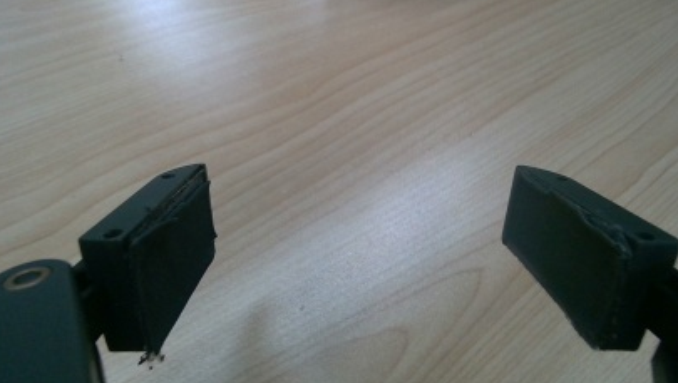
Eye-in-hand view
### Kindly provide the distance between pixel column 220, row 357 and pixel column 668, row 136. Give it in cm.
23.8

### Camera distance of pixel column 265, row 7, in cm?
24.4

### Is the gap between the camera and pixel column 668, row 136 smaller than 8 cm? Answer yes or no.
No.

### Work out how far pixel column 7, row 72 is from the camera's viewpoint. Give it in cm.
20.0

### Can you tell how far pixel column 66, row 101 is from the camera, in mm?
189

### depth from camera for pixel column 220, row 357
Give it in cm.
12.4

